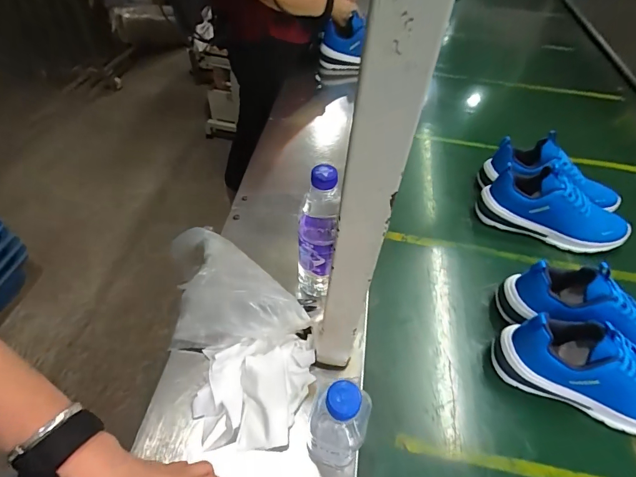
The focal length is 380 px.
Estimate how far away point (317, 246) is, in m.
0.493
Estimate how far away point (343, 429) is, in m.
0.373
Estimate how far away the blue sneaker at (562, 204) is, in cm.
69.8
